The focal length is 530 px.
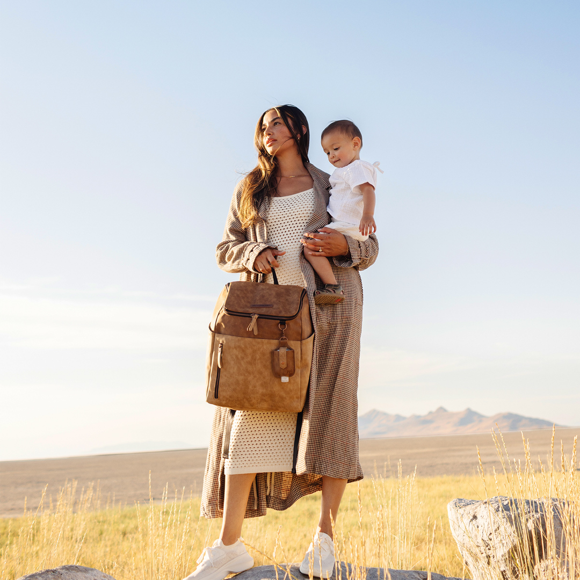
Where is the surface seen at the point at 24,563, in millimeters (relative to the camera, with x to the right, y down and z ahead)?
(-2762, 2846, 5496)

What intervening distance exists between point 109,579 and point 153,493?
72.4ft

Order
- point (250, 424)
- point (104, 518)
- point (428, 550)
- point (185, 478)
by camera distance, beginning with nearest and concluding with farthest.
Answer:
point (428, 550) → point (250, 424) → point (104, 518) → point (185, 478)

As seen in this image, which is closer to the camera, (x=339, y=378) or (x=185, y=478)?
(x=339, y=378)

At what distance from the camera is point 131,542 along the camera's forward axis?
342 inches

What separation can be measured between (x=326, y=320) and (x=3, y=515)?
18.9 m

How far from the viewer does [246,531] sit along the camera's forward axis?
8609 millimetres

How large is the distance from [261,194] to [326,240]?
56 cm

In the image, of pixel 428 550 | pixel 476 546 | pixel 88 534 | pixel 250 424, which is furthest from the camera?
pixel 88 534

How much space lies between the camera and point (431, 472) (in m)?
25.4

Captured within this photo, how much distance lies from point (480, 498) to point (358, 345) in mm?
1935

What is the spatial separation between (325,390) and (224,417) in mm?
577

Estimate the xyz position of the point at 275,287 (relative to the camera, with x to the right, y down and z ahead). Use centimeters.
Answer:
(-7, -1, 265)

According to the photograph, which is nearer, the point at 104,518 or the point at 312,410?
the point at 312,410

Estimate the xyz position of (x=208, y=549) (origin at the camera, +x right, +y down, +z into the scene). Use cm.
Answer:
(-40, 127, 258)

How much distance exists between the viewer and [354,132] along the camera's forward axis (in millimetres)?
3238

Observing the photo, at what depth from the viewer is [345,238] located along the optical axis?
9.37ft

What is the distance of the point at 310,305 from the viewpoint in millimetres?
2684

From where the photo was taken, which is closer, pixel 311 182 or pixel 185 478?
pixel 311 182

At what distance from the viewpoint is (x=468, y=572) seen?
4305 mm

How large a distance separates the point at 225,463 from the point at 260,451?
186 mm

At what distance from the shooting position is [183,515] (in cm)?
1454

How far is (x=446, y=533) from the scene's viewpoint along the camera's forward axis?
25.3 ft
